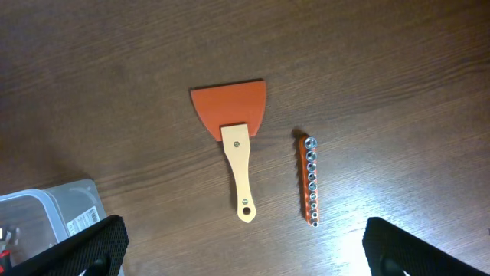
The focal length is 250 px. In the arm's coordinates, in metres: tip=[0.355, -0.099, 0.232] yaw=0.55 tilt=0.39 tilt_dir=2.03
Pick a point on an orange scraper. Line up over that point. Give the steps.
Orange scraper: at (228, 104)
Spot straight below the gripper: (237, 156)
Error right in the picture ≈ -0.011 m
Error up in the picture ≈ 0.066 m
Picture right, in the arm's axes = (cos(yaw), sin(yaw)) = (cos(0.55), sin(0.55)) = (0.853, 0.523)
Picture up, in the arm's axes = (-sin(yaw), cos(yaw)) = (-0.523, 0.853)
Move = error right · picture right + error up · picture up = -0.011 · (0.853, 0.523) + 0.066 · (-0.523, 0.853) = (-0.044, 0.051) m
New position = tip + move = (0.355, -0.099) + (-0.044, 0.051) = (0.311, -0.048) m
Length of the move = √((-0.044)² + 0.051²) = 0.067 m
Lined up to begin with (within 0.02 m)? 0.067 ≥ 0.02, so no
